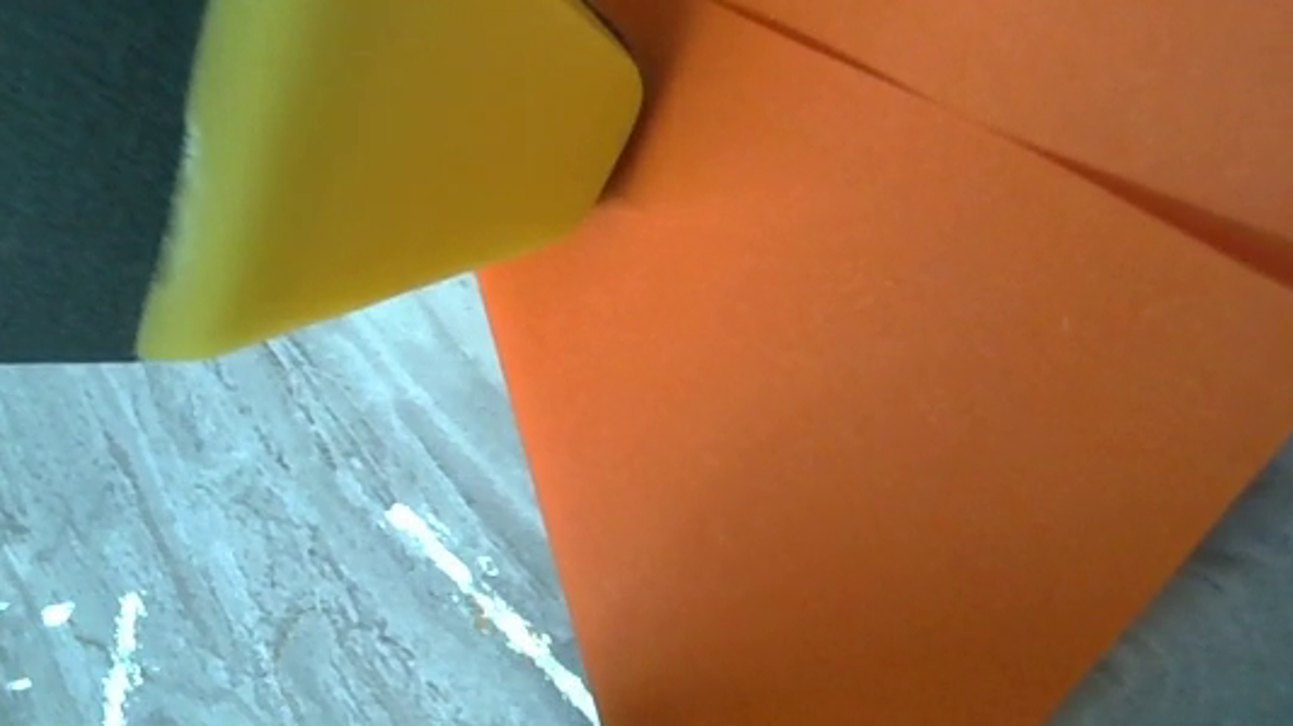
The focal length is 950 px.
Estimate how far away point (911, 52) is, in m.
0.063
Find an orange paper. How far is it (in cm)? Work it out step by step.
Location: (882, 407)
Edges: (583, 232), (1108, 645)
Apparent span = √((1108 - 583)² + (645 - 232)²) = 668 px
Real span ≈ 5.2 cm
Depth = focal length × real span / apparent span = 950 × 5.2 / 668 = 7.4 cm
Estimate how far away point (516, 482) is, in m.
0.101
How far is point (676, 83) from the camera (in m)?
0.076
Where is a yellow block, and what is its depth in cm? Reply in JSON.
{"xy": [415, 105], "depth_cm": 5.9}
